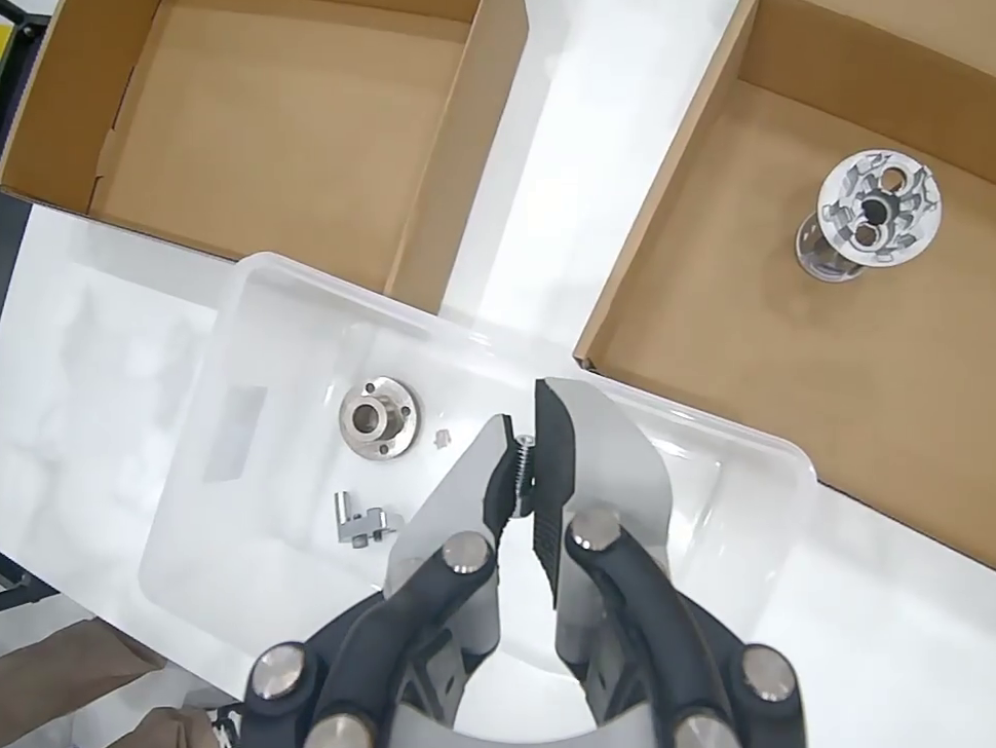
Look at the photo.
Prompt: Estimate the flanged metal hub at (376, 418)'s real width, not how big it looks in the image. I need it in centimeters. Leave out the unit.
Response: 5.0

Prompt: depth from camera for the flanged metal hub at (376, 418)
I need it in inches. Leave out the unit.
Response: 12.9

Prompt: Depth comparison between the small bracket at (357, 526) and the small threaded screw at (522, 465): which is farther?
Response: small bracket

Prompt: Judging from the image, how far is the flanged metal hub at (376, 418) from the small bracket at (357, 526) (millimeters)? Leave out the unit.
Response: 71

